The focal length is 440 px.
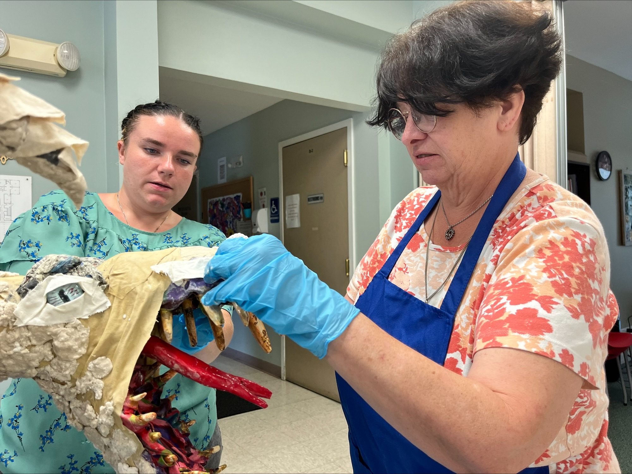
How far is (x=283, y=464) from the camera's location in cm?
266

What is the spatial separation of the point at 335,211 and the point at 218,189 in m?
2.10

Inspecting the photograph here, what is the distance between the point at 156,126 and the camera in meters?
1.23

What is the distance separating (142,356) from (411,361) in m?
0.42

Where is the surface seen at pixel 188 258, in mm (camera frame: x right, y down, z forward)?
(-200, 34, 698)

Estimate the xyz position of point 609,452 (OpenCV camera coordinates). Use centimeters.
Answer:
(57, 42, 87)

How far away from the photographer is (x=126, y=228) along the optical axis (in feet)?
3.96

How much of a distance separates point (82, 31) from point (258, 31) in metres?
1.00

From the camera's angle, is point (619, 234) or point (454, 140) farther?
point (619, 234)

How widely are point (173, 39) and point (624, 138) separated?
94.2 inches

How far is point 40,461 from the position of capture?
956mm

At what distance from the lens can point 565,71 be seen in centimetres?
252

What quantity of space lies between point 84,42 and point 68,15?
122 millimetres

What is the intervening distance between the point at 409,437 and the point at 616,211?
2.21 m

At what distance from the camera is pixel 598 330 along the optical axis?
2.23 ft

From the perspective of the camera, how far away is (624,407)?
230 centimetres

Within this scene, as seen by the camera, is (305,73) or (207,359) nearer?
(207,359)

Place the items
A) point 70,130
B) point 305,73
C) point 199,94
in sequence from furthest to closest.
point 199,94, point 305,73, point 70,130

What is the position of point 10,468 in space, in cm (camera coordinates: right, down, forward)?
(-67, 51, 98)

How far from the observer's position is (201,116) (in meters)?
4.93

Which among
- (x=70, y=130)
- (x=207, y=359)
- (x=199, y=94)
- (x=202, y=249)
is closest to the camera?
(x=202, y=249)

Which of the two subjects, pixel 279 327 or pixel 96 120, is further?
pixel 96 120

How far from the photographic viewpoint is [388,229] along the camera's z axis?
46.0 inches
